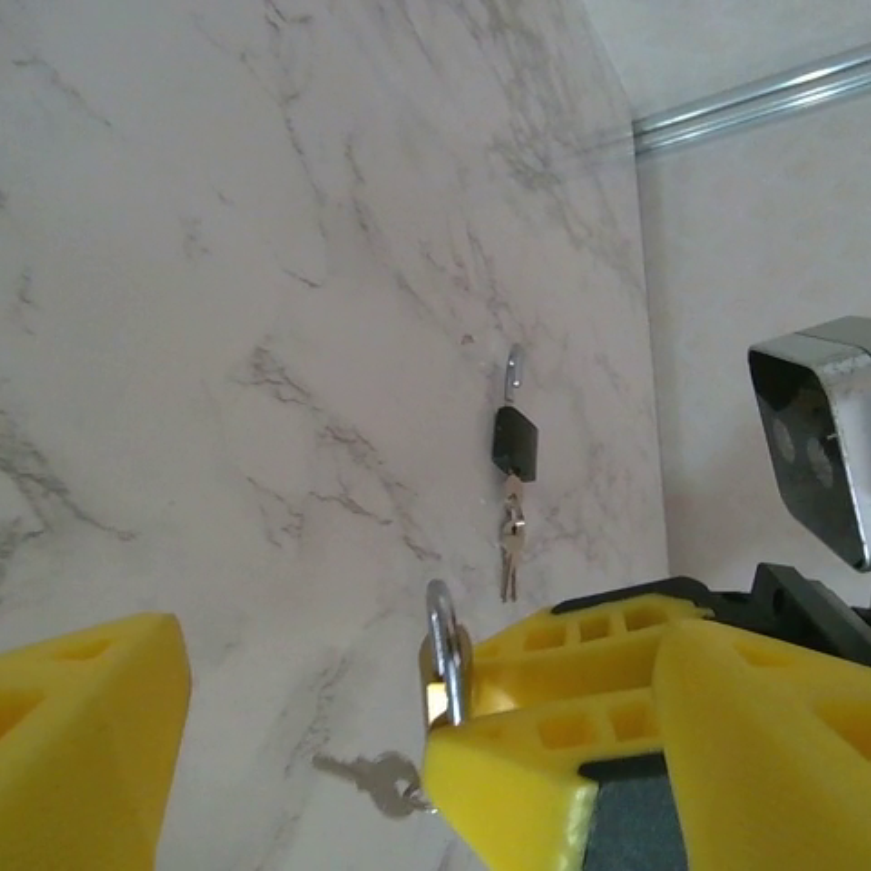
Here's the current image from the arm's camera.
- distance from camera to the small black padlock near 512,441: 13.7 inches
- sideways move to the small black padlock near 512,441: Right: 1.7 inches
